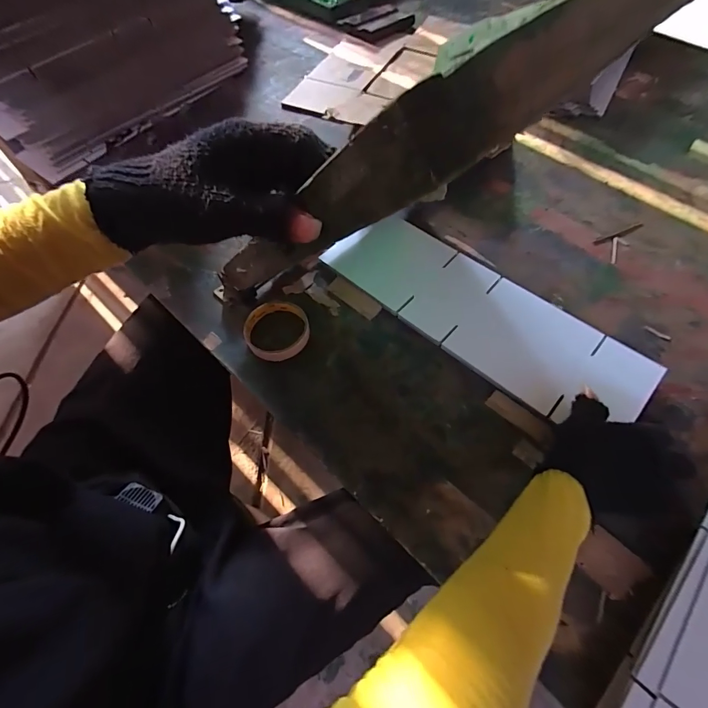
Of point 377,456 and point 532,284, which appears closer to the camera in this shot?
point 377,456

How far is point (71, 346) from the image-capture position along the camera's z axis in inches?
48.82

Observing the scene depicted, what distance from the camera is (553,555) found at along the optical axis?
0.282 meters

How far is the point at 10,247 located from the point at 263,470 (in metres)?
0.766

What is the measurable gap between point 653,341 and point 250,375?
519 mm

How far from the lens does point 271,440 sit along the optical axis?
998 mm

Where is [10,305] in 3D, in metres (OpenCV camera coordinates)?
(-0.277, -0.039, 0.319)

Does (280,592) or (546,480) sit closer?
(546,480)

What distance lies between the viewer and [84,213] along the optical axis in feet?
0.864

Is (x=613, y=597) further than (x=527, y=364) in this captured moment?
No

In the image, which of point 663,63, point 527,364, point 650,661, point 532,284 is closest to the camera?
point 650,661

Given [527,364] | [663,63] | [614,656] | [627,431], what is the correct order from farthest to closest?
[663,63] → [527,364] → [627,431] → [614,656]

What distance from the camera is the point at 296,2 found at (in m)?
0.992

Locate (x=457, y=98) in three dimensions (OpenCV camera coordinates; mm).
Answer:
(45, -110, 170)

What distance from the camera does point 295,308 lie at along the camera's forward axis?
534mm

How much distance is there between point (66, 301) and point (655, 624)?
150.8 centimetres

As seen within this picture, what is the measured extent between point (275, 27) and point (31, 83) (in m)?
0.632

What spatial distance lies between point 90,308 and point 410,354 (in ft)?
3.895

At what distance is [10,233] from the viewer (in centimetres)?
28.1

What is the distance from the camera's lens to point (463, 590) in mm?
265

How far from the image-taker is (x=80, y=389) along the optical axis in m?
0.523

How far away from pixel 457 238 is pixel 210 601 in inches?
22.11

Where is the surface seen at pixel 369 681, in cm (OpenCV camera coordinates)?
(0.9, 18.9, 22.8)
